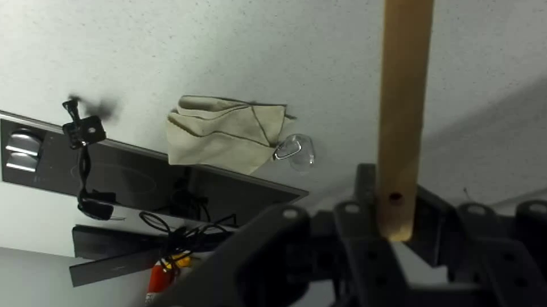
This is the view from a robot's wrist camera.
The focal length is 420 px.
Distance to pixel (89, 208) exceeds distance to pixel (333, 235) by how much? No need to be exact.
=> 777 mm.
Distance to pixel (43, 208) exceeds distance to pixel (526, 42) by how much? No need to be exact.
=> 598 mm.
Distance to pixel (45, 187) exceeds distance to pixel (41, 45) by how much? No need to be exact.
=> 376 mm.
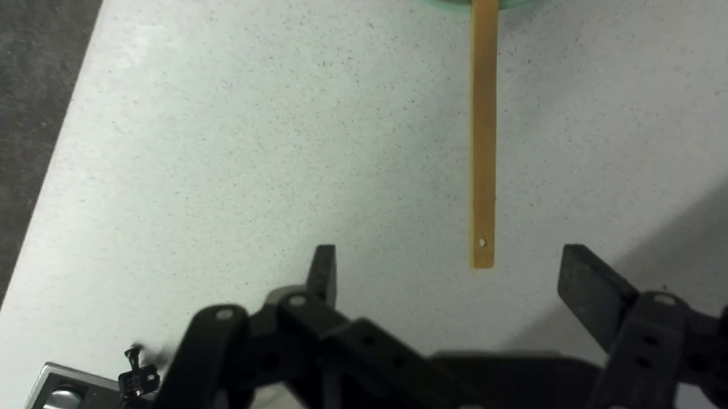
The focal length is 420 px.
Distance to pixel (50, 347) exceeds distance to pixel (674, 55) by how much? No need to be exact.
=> 187 mm.
